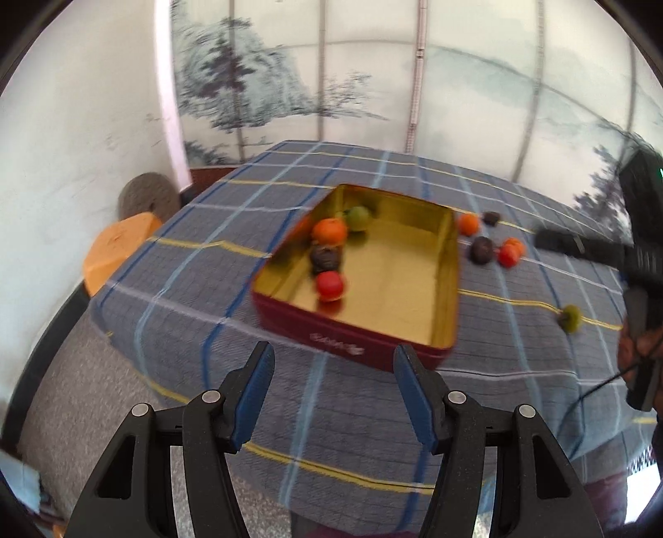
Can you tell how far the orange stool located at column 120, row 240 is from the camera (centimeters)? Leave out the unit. 62.4
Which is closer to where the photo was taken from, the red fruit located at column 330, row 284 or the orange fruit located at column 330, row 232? red fruit
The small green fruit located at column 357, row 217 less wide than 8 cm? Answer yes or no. yes
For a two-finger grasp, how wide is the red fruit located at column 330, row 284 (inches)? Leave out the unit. 1.1
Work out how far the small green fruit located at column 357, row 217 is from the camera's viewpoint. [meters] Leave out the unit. 0.331
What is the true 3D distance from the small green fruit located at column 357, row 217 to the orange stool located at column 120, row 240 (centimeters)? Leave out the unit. 79.6
